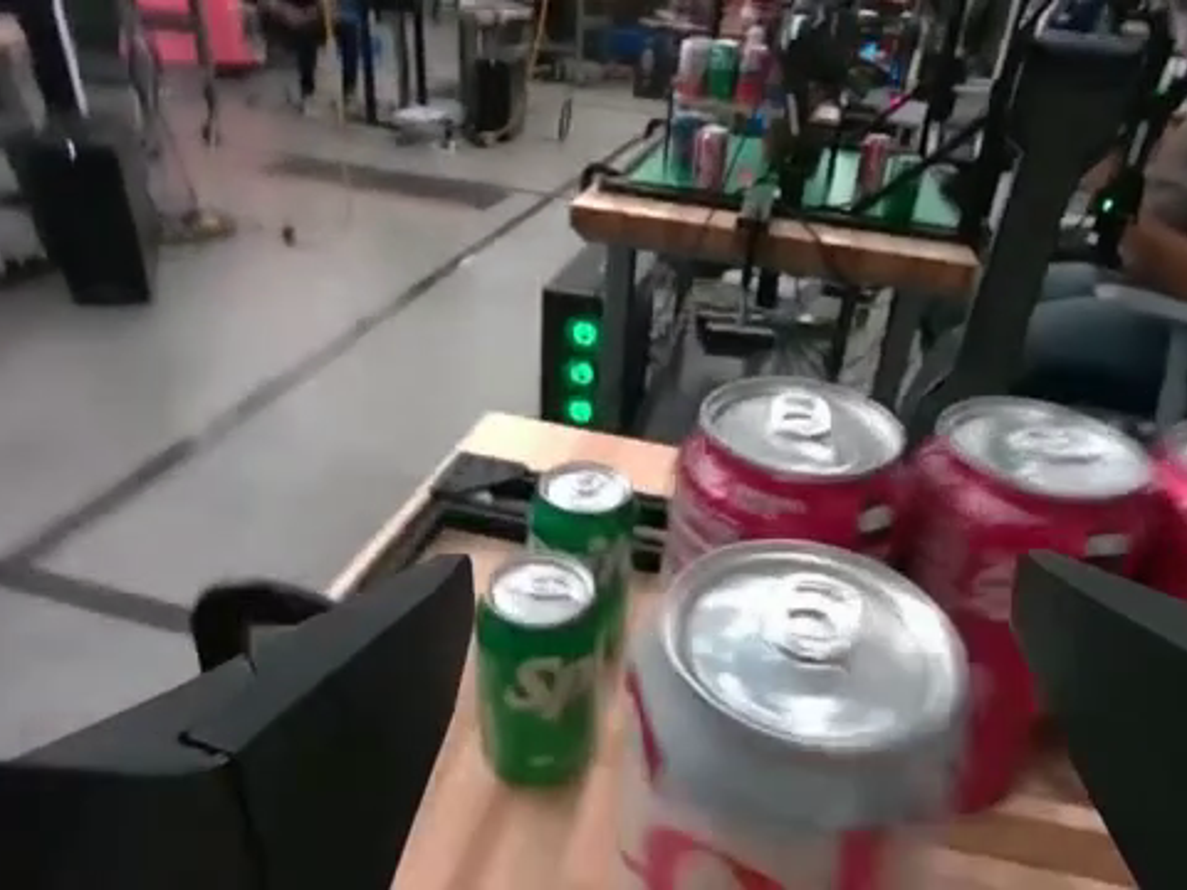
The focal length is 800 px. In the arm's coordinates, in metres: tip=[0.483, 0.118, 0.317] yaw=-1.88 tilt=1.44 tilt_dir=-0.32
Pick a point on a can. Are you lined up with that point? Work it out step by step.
Can: pixel (797, 705)
Spot straight below the gripper: (714, 819)
Gap right in the image ~ 0.013 m
Gap up in the image ~ 0.012 m
Image right, in the arm's axes = (cos(yaw), sin(yaw)) = (cos(-1.88), sin(-1.88)) = (-0.304, -0.953)
Image up, in the arm's axes = (-sin(yaw), cos(yaw)) = (0.953, -0.304)
Move = gap right * image right + gap up * image up = 0.013 * (-0.304, -0.953) + 0.012 * (0.953, -0.304) = (0.007, -0.016) m
New position = tip + move = (0.483, 0.118) + (0.007, -0.016) = (0.490, 0.102) m
Length of the move = sqrt(0.007**2 + (-0.016)**2) = 0.017 m
Lined up (within 0.02 m)? 0.017 < 0.02, so yes
